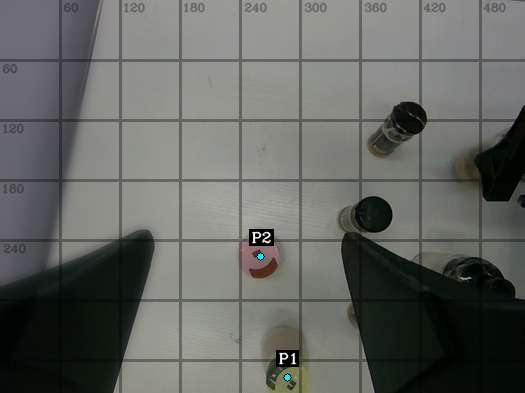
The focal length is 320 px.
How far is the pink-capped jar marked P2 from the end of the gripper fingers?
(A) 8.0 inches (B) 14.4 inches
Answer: A
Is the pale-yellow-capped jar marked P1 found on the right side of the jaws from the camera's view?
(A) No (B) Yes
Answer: B
